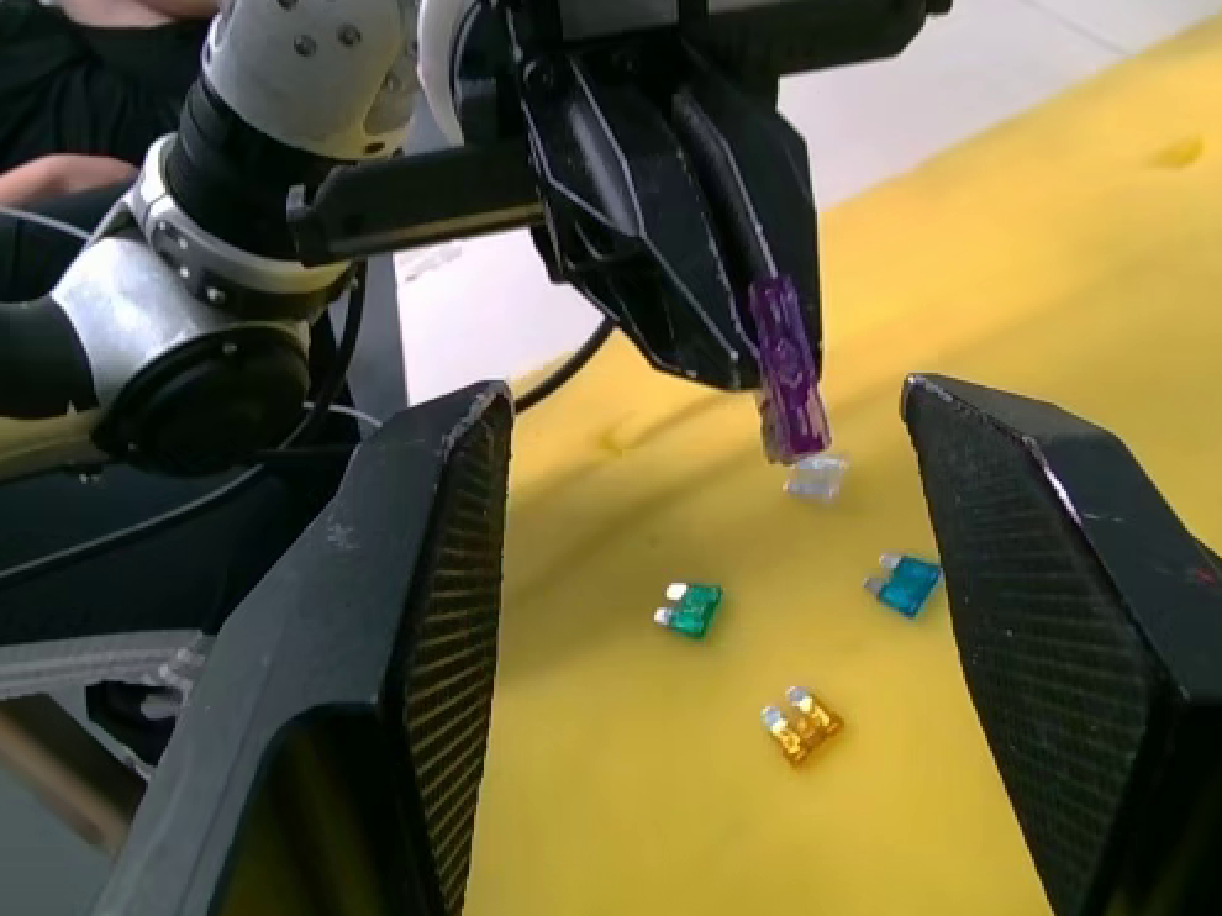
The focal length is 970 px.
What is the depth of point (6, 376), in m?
0.280
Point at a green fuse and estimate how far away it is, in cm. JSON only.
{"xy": [689, 603], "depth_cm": 31.6}
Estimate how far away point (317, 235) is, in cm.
16.4
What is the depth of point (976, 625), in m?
0.086
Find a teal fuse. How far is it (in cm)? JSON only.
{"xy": [904, 588], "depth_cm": 29.0}
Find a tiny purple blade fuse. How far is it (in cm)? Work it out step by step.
Pixel: (788, 393)
Opposite edges: (770, 276), (800, 456)
Span in the image = sqrt((800 - 770)**2 + (456 - 276)**2) = 182 px
Physical span ~ 2.0 cm
Distance from the camera = focal length * physical span / span in the image = 970 * 2.0 / 182 = 10.7 cm
